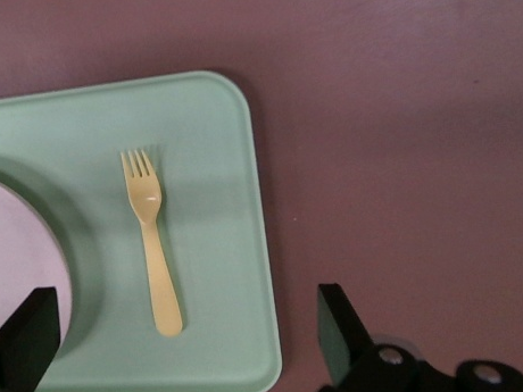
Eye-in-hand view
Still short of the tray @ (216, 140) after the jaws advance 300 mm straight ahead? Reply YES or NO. NO
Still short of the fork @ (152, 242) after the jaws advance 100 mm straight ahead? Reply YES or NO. YES
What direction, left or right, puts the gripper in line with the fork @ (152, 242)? Left
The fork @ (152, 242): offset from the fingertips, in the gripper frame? Left: 38 mm, down: 47 mm, forward: 172 mm
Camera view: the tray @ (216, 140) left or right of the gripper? Right
